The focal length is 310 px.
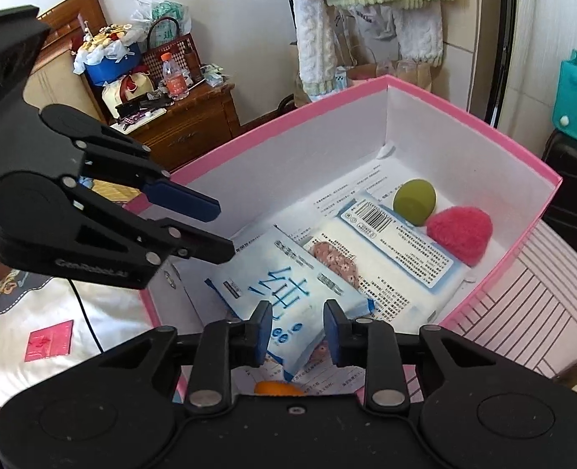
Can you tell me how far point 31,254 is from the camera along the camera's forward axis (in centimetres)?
9.0

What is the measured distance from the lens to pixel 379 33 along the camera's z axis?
1098mm

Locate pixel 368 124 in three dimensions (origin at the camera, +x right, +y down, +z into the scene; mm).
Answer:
(86, -119, 314)

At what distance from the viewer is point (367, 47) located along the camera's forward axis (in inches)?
48.19

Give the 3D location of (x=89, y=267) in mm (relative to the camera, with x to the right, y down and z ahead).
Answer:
(-83, 13, 109)

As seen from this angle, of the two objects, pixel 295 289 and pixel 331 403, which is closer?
pixel 331 403

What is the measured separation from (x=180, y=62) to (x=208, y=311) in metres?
0.969

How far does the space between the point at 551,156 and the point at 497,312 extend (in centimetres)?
66.1

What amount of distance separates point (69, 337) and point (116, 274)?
2.044 feet

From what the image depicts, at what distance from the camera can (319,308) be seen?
0.218 meters

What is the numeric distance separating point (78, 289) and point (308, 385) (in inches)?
25.47

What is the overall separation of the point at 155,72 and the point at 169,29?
181 millimetres

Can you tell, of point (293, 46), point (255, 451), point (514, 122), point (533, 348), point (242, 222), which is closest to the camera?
point (255, 451)

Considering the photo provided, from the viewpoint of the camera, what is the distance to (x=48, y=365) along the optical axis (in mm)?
490

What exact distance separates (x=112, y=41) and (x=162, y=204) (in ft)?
3.184

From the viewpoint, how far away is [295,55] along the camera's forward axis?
1242mm

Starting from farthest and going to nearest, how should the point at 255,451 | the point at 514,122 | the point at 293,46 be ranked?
the point at 293,46 > the point at 514,122 > the point at 255,451

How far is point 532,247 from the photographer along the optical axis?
252 mm

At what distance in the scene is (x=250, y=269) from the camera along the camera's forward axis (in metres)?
0.258

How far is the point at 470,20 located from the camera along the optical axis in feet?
2.464

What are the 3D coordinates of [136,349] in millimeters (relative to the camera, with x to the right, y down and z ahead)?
(-45, 33, 79)

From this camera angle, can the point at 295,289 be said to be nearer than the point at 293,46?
Yes

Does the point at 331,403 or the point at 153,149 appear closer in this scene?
the point at 331,403
